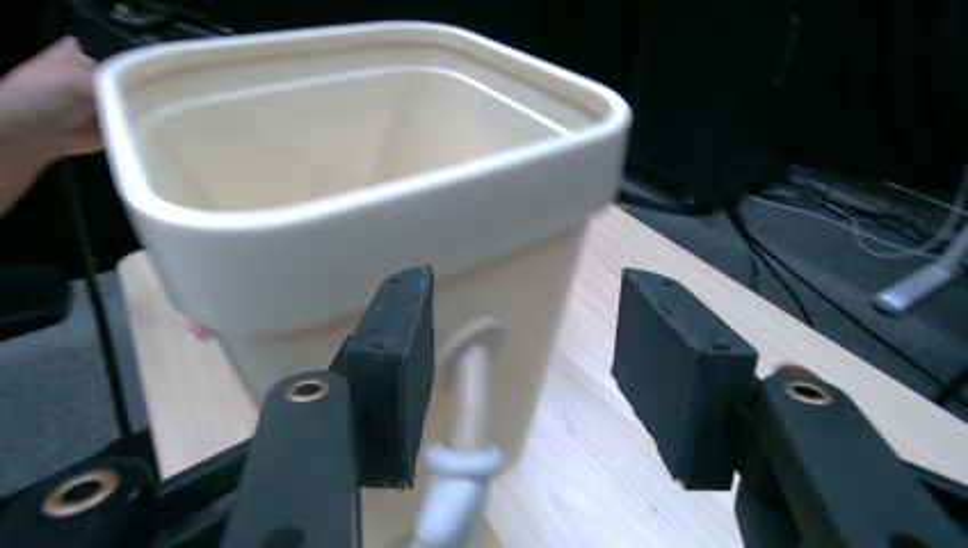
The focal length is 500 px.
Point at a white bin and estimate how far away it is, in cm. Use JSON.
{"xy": [336, 154], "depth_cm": 28.8}
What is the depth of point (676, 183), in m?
1.88
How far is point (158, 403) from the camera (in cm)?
42.7
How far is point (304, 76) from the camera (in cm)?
25.8
